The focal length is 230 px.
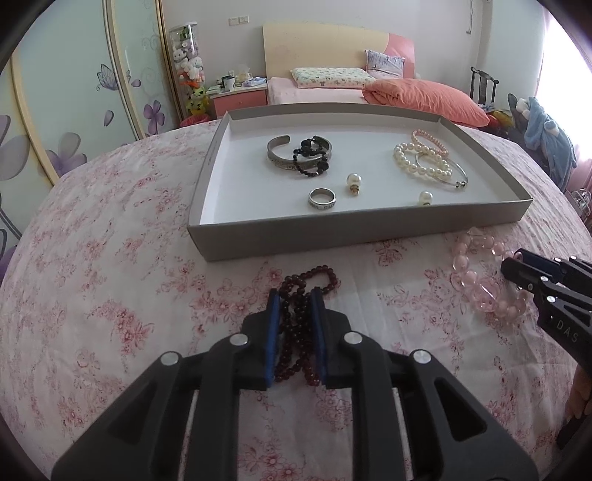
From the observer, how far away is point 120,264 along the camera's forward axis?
145 millimetres

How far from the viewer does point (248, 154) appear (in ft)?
0.75

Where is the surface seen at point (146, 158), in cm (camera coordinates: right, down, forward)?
(-21.0, -11.8, 25.7)

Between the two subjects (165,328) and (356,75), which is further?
(356,75)

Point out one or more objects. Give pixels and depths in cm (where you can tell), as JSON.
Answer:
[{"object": "orange pillow", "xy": [422, 98], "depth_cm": 85.6}, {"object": "ring", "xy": [323, 199]}, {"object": "pearl bracelet", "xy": [422, 162]}, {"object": "dark red bead strand", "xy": [315, 281]}, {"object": "grey tray", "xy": [333, 231], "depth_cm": 13.4}]

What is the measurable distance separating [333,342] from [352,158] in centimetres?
19.3

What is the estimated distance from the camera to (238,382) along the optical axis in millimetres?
62

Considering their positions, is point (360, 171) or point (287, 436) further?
point (360, 171)

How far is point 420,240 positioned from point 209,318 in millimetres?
154

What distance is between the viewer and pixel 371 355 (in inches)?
2.62

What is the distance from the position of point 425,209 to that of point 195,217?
0.14 m

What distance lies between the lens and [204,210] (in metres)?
0.15

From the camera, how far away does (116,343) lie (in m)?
0.10

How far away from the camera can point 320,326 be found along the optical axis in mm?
87

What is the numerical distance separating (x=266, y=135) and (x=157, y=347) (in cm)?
24.9

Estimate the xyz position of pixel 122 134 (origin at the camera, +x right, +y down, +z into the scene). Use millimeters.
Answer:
(-1022, -634, 944)

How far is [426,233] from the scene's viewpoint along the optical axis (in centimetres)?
15.0

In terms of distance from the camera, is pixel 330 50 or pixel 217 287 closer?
pixel 217 287
